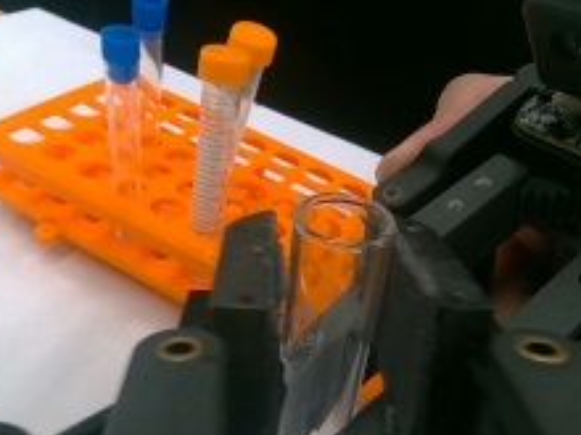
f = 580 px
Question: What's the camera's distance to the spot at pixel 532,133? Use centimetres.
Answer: ~14.4 cm.

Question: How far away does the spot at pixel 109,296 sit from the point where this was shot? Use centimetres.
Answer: ~28.7 cm.

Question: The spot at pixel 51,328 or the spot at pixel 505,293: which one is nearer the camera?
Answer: The spot at pixel 505,293.

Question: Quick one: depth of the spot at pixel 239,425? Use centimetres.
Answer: ~8.2 cm.

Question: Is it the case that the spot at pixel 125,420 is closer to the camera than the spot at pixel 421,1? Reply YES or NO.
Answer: YES.

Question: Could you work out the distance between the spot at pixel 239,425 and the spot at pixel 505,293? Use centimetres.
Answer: ~11.9 cm.

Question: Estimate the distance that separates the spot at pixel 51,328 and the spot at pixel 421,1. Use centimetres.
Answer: ~85.7 cm.

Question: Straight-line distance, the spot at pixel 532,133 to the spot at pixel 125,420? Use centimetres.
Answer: ~12.2 cm.

